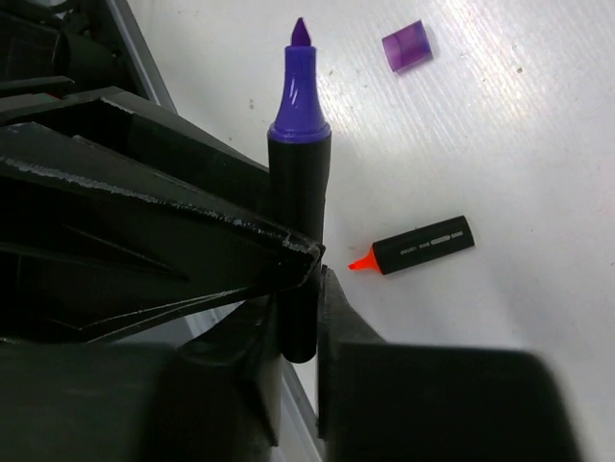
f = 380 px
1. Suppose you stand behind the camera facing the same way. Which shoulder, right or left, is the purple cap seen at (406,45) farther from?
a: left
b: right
a
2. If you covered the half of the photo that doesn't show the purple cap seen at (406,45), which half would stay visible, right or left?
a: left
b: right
b
